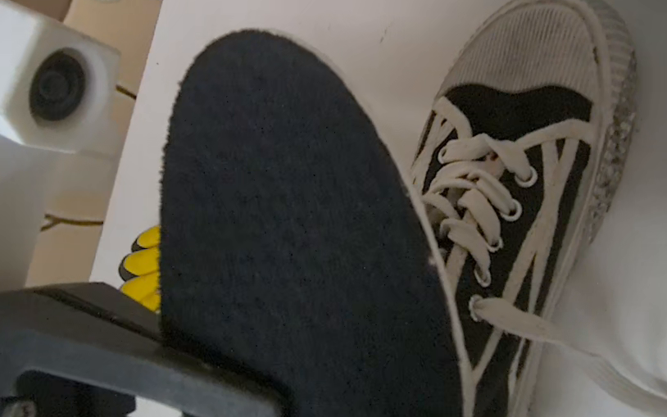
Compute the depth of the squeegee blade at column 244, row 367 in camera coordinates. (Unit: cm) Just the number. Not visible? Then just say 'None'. None
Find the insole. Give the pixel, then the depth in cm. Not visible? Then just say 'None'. column 314, row 305, 13.3 centimeters
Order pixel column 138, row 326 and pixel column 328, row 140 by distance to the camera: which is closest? pixel column 328, row 140
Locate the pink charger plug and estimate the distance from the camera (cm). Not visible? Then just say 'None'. None
